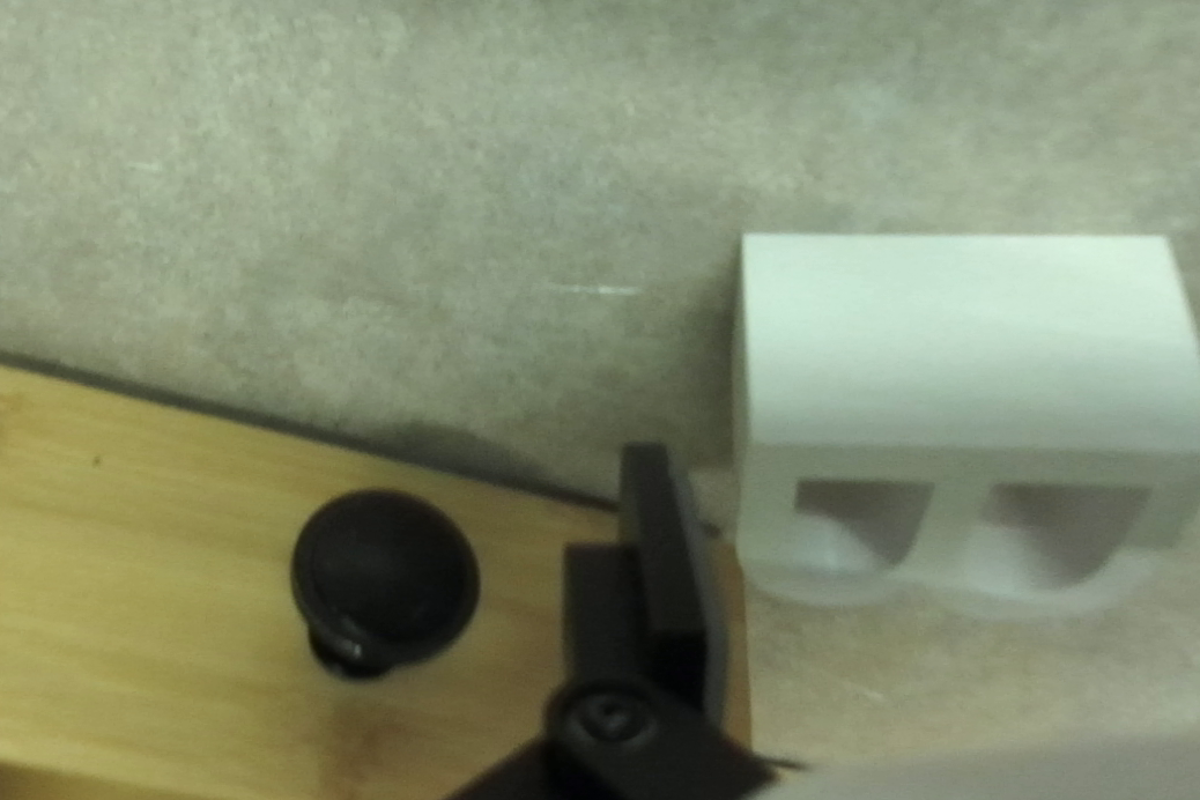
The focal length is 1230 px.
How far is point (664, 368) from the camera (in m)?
0.22
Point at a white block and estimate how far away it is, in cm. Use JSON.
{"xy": [980, 427], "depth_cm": 17.0}
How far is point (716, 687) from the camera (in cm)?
11.6
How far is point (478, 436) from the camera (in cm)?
24.0
